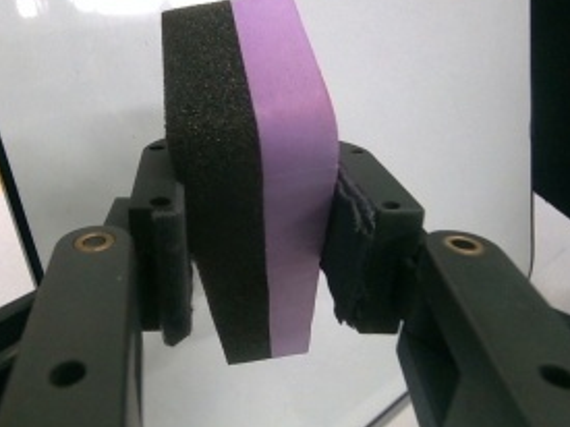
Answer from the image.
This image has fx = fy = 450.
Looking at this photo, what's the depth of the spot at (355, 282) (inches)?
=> Its depth is about 3.7 in.
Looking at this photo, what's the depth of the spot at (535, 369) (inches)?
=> Its depth is about 2.3 in.
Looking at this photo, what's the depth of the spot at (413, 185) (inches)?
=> Its depth is about 11.7 in.
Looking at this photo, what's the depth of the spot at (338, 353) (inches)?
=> Its depth is about 10.4 in.
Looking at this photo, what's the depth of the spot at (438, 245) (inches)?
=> Its depth is about 3.3 in.
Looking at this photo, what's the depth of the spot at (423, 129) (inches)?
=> Its depth is about 11.8 in.
